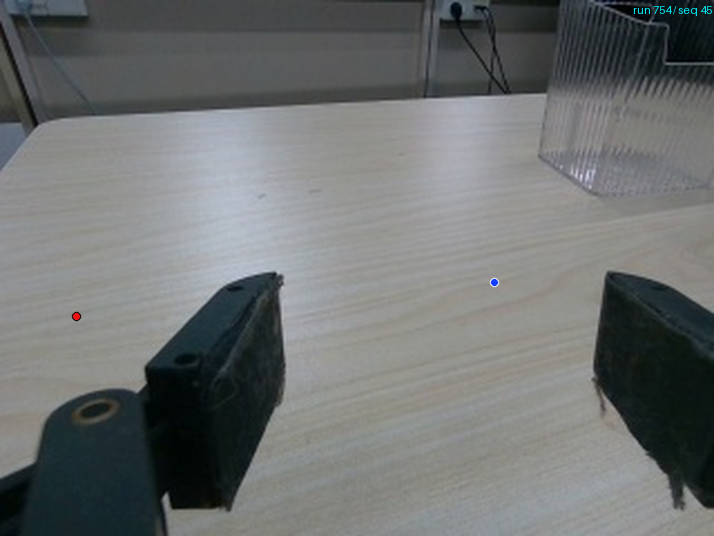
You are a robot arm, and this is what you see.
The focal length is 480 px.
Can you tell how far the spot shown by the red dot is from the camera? 20.5 cm
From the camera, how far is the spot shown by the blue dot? 22.6 cm
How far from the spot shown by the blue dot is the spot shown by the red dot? 18.0 cm
